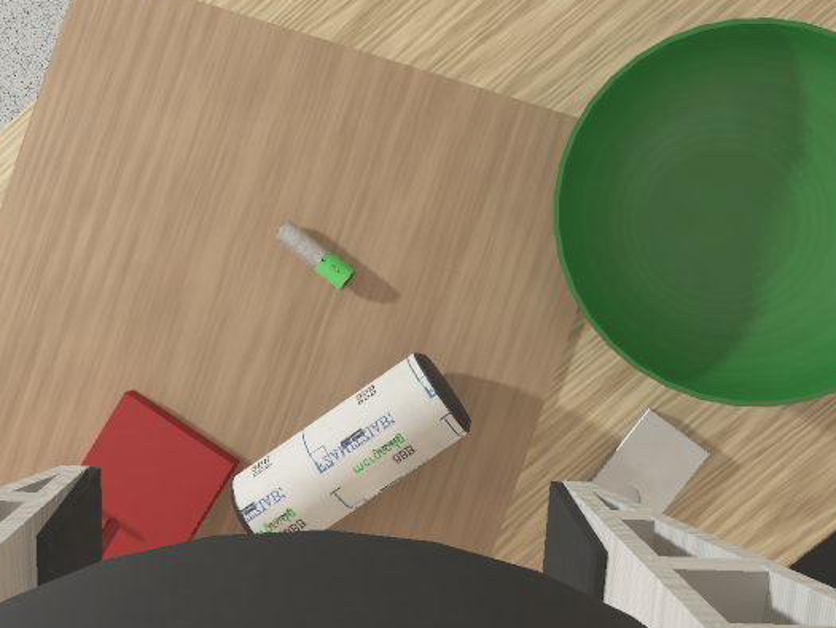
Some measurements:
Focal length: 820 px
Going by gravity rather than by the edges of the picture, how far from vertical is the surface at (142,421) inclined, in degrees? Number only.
90
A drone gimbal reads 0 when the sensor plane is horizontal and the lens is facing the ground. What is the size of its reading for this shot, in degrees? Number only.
3
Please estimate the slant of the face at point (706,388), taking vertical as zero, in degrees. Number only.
24
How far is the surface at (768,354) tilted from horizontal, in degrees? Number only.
42
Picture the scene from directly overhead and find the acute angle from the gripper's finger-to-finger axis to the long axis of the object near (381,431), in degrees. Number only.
37
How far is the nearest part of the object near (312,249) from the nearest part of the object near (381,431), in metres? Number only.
0.057
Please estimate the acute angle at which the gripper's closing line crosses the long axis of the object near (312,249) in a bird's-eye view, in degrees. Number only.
36
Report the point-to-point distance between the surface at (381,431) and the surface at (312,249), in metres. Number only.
0.116
